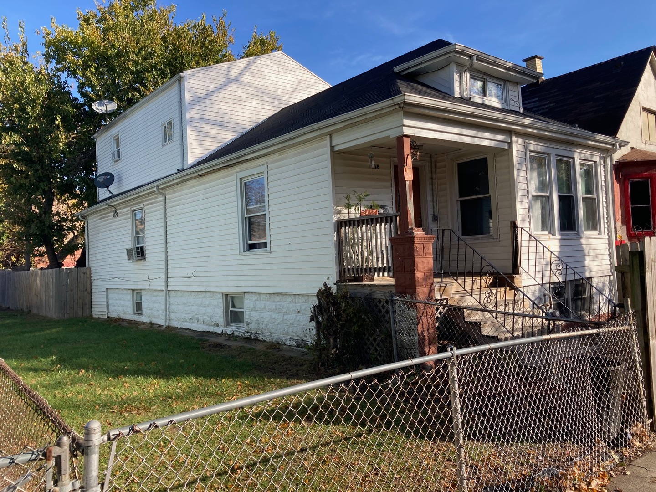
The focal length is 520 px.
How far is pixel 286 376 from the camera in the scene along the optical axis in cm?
746

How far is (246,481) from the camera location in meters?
4.12

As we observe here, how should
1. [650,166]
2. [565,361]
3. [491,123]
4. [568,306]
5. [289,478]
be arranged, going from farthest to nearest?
[650,166] → [568,306] → [491,123] → [565,361] → [289,478]

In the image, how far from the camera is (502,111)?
9641mm

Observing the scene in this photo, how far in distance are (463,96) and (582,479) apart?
7.63 metres

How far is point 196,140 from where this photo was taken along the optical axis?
1489cm

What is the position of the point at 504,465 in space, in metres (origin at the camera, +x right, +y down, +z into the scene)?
(1.42, 1.77, 4.16)

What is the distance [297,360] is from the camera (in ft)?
28.3

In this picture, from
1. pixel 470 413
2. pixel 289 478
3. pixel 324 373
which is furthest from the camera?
pixel 324 373

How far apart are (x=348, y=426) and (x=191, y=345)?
5978mm

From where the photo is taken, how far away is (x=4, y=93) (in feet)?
71.1

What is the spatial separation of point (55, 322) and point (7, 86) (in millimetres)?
11492

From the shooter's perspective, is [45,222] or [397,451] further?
[45,222]

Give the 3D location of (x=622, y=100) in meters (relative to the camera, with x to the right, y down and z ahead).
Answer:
(8.71, -4.30, 15.34)

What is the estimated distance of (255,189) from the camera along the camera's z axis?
10953mm

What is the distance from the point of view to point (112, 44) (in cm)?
2498

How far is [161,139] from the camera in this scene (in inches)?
636

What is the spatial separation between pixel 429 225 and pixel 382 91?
336 centimetres

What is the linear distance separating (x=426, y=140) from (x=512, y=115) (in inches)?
68.9

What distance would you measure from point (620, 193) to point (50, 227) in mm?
22605

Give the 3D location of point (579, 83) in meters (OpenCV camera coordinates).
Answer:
(8.42, -5.45, 17.31)

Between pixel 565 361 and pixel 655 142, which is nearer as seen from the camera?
pixel 565 361

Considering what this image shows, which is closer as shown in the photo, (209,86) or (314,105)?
(314,105)
